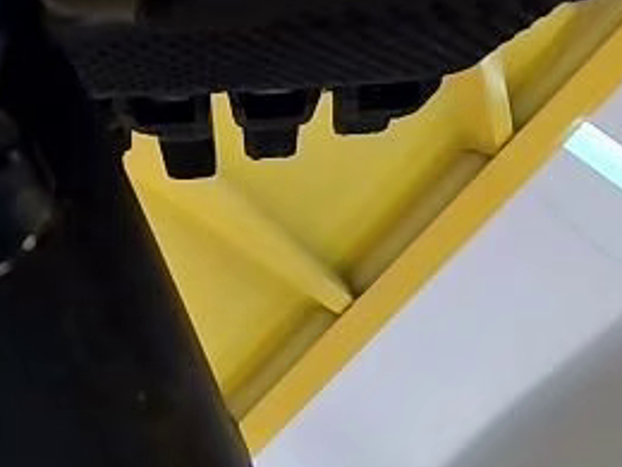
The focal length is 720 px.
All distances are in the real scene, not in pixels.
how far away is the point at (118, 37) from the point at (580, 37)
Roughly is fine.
401 mm
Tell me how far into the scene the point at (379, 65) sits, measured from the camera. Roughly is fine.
72 mm
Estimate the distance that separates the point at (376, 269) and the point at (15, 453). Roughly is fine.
373 mm
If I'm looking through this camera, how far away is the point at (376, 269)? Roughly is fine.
423 mm
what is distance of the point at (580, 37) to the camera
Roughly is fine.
424 mm
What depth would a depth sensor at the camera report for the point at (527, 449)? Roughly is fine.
699 mm
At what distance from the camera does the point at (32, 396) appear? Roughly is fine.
54 mm
